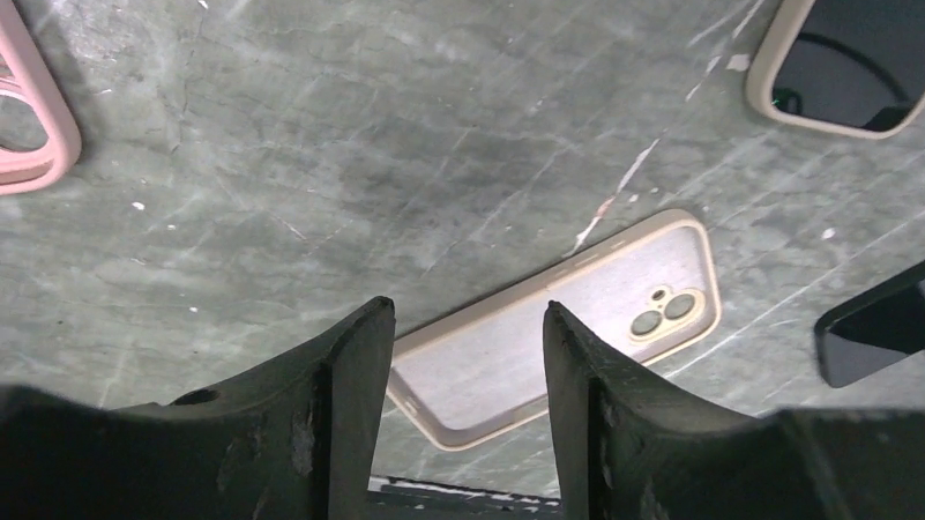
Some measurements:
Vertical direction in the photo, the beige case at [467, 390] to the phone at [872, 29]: up.
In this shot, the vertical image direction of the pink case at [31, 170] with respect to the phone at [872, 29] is down.
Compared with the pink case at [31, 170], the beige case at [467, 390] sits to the right in the photo.
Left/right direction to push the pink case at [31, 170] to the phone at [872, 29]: right.
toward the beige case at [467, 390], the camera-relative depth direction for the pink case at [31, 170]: farther
